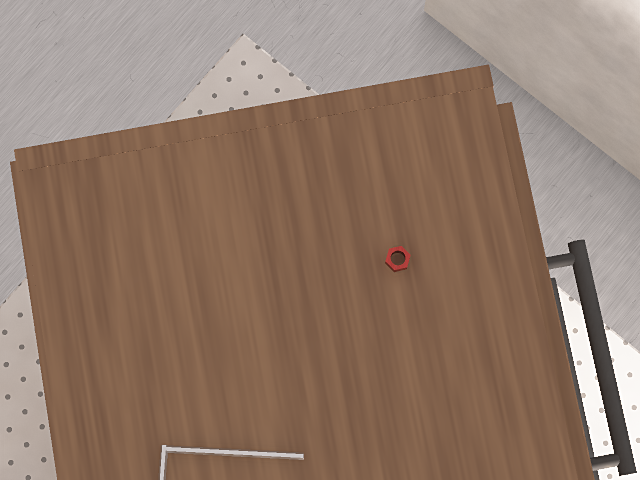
**Find the depth of the hex key located at x=221, y=452.
A. 185 centimetres
B. 127 centimetres
C. 88 centimetres
D. 60 centimetres**
C. 88 centimetres

**Find the depth of the spot at x=432, y=59.
A. 139 centimetres
B. 200 centimetres**
B. 200 centimetres

**Find the depth of the nut located at x=394, y=266.
A. 89 centimetres
B. 160 centimetres
C. 50 centimetres**
A. 89 centimetres

